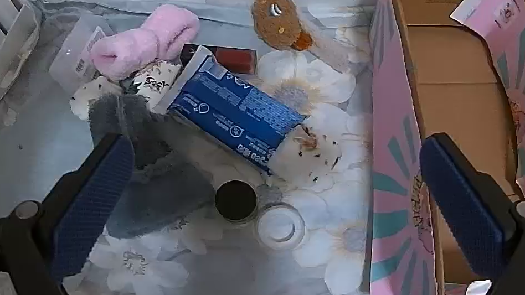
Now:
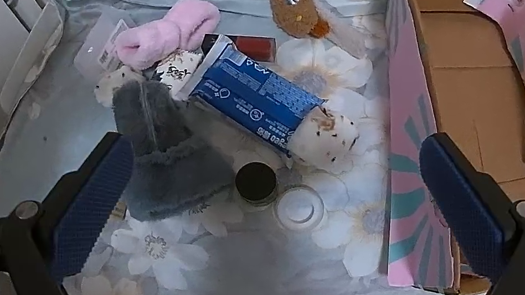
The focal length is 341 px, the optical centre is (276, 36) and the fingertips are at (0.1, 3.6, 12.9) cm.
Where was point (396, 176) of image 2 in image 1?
[379, 196]
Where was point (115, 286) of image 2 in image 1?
out of view
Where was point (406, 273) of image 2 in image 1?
[388, 292]
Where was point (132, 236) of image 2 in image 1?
[111, 251]
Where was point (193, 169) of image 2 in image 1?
[171, 186]
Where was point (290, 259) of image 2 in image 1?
[270, 277]
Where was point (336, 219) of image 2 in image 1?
[317, 237]
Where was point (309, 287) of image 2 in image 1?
out of view
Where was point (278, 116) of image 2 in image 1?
[259, 133]
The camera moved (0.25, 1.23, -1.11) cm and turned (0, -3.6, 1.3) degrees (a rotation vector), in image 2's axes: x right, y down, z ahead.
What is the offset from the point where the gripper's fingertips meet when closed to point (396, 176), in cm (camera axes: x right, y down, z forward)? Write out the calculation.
Same point in image 1: (379, 196)
Lens distortion: too large to triangulate
Estimated depth ≈ 25.1 cm
Right of the camera ≈ 9.9 cm
Down from the camera ≈ 11.6 cm
From the fingertips = (right, down, depth) − fingertips = (9.9, 11.6, 25.1) − (0.1, 3.6, 12.9) = (9.8, 8.0, 12.2) cm
Would the fingertips close on that exact spot? no
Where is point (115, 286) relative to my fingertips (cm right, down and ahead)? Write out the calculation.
Same point in image 1: out of view, so can't triangulate
Estimated depth ≈ 21.4 cm
Right of the camera ≈ -14.3 cm
Down from the camera ≈ 22.1 cm
From the fingertips = (right, down, depth) − fingertips = (-14.3, 22.1, 21.4) − (0.1, 3.6, 12.9) = (-14.4, 18.5, 8.5) cm
Would the fingertips close on that exact spot? no
